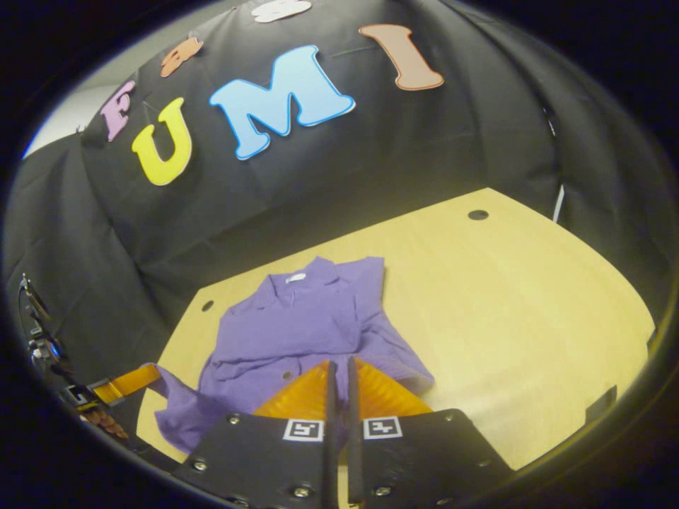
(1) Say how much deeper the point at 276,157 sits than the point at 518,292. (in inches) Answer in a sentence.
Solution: The point at 276,157 sits 9.7 inches further back.
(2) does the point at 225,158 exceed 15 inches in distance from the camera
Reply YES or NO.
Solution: YES.
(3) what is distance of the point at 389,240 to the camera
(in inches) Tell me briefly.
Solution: Estimated at 21.0 inches.
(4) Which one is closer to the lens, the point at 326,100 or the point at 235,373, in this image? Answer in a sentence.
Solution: The point at 235,373 is nearer the lens.
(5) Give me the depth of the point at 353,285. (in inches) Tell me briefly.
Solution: Roughly 16.1 inches.
